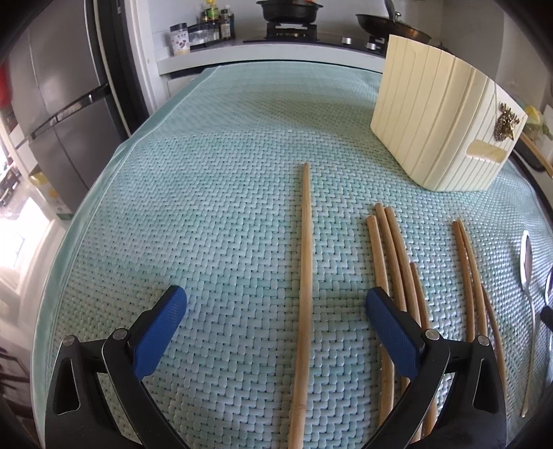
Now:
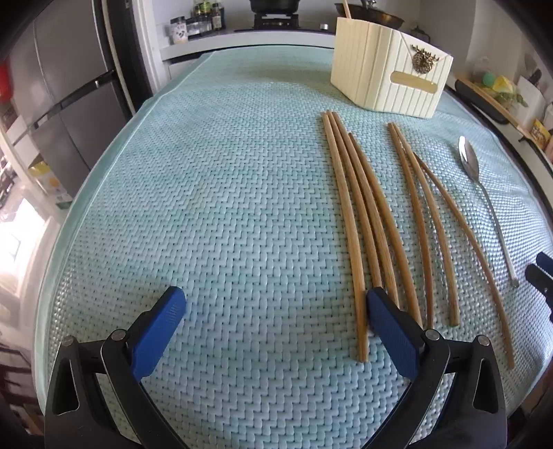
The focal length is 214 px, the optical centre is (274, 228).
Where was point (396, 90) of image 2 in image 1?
[467, 164]
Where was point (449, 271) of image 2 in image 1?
out of view
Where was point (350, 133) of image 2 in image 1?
[412, 262]
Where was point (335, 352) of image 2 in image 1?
moved
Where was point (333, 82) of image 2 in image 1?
[375, 131]
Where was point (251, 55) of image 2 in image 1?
[261, 74]
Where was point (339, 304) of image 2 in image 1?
moved
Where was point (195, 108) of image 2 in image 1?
[172, 175]
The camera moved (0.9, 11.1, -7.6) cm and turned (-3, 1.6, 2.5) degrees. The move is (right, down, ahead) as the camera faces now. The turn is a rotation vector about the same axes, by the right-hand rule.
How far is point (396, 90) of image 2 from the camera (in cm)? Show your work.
Same point in image 1: (467, 164)
Lens distortion: too large to triangulate
Depth by eye ≈ 20.6 cm
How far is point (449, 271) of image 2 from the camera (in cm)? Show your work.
Same point in image 1: out of view, so can't triangulate
Depth by eye ≈ 11.1 cm
